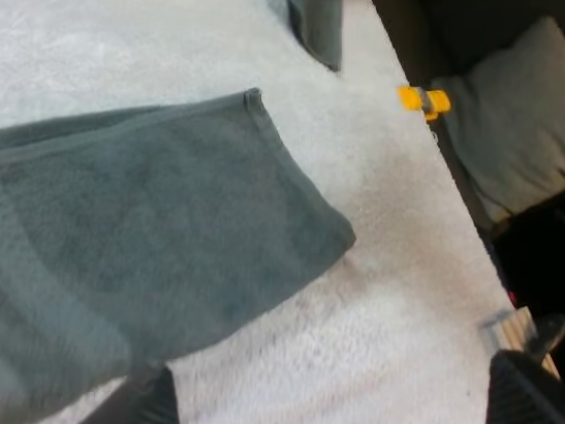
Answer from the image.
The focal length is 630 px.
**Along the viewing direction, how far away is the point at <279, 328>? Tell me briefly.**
Roughly 323 mm from the viewpoint.

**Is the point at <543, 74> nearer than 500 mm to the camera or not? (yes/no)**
no

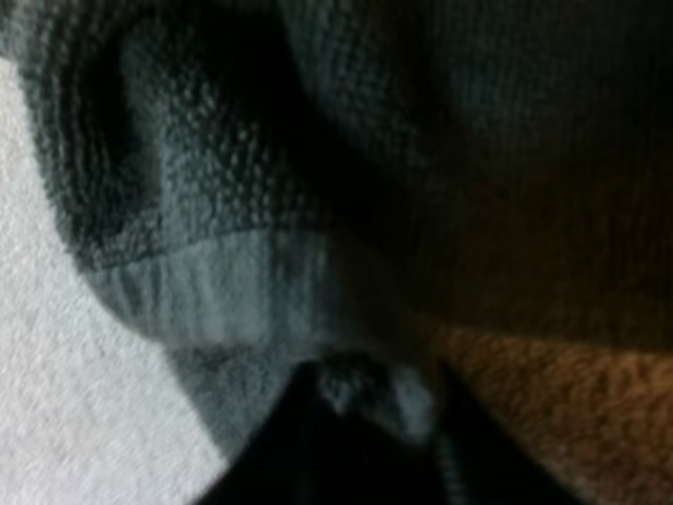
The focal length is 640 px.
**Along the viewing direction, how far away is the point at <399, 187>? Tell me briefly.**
Roughly 129 mm from the viewpoint.

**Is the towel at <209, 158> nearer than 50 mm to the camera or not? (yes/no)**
no

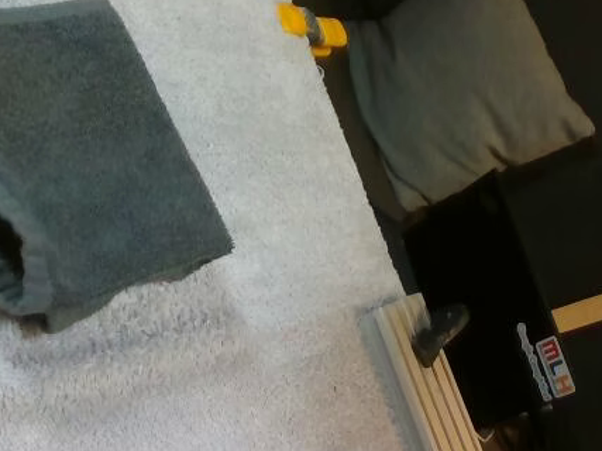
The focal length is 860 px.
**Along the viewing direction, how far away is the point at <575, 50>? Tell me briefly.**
Roughly 1109 mm from the viewpoint.

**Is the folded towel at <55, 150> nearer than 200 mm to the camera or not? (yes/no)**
no

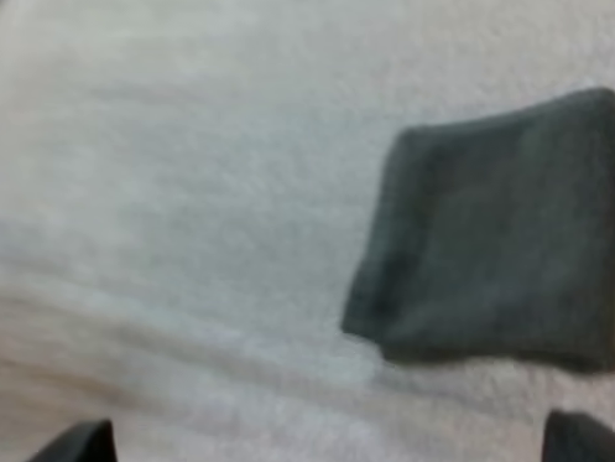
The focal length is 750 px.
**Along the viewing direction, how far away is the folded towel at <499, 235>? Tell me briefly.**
Roughly 448 mm from the viewpoint.

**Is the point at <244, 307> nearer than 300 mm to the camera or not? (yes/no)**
no

